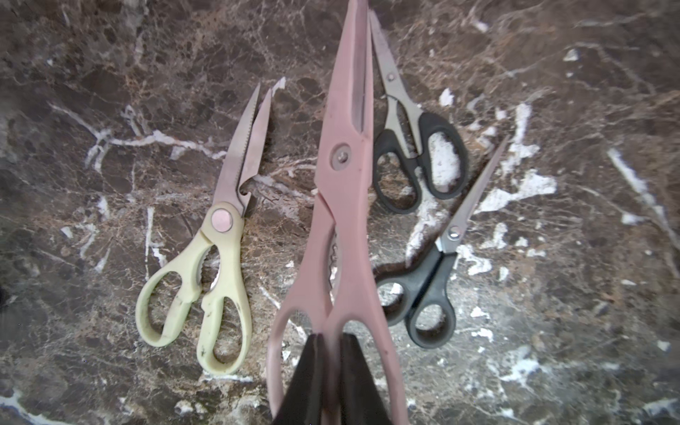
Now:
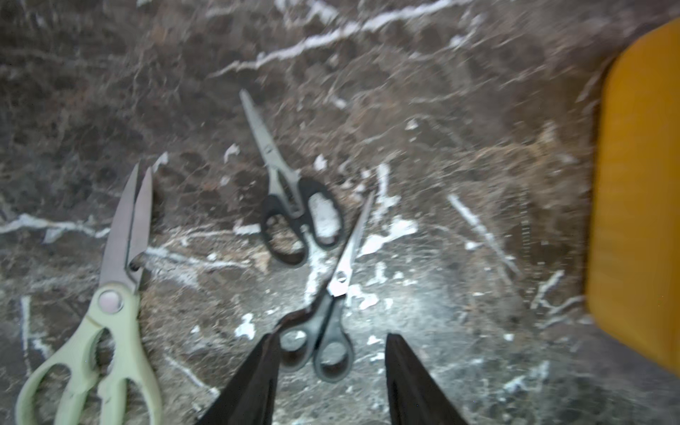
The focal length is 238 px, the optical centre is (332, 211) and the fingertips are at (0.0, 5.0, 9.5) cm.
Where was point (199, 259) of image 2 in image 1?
[302, 192]
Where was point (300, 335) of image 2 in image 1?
[396, 291]
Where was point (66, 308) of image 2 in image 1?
[181, 223]
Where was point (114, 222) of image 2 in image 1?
[232, 145]
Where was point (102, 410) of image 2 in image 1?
[203, 322]
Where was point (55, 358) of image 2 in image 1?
[169, 267]
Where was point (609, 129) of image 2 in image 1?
out of view
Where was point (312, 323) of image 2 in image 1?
[413, 279]
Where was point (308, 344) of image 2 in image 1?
[405, 301]
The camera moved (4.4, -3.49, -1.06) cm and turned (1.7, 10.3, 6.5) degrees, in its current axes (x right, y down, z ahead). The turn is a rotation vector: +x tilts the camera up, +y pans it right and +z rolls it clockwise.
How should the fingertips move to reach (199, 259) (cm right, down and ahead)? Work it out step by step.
In image 1: (302, 192)
Lens distortion: small
Without the rotation = (302, 192) rotated by (-1.7, -10.3, -6.5) degrees = (256, 205)
Disparity in x = 256 - 199 = 57 px
Pixels from centre = 256 - 332 = -76 px
Depth = (focal length × move right - pixels from centre × move ahead) / disparity = (238 × 4.4 - (-76) × (-1.06)) / 57 = (1047.2 - 80.56) / 57 = 966.64 / 57 = 17.0 cm
Right of the camera ≈ -9.5 cm
Down from the camera ≈ 3.2 cm
Offset = (right, down, depth) - fingertips = (-9.5, 3.2, 17.0) - (0.0, 5.0, 9.5) = (-9.5, -1.8, 7.5) cm
Is that point where the fingertips would close? no
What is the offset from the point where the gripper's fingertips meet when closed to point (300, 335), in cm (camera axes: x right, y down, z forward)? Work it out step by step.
In image 1: (396, 291)
Lens distortion: small
Without the rotation = (396, 291) rotated by (-1.7, -10.3, -6.5) degrees = (361, 291)
Disparity in x = 361 - 300 = 61 px
Pixels from centre = 361 - 332 = 29 px
Depth = (focal length × move right - pixels from centre × move ahead) / disparity = (238 × 4.4 - 29 × (-1.06)) / 61 = (1047.2 - (-30.74)) / 61 = 1077.94 / 61 = 17.7 cm
Right of the camera ≈ -2.4 cm
Down from the camera ≈ 8.7 cm
Offset = (right, down, depth) - fingertips = (-2.4, 8.7, 17.7) - (0.0, 5.0, 9.5) = (-2.4, 3.7, 8.2) cm
Is that point where the fingertips would close? no
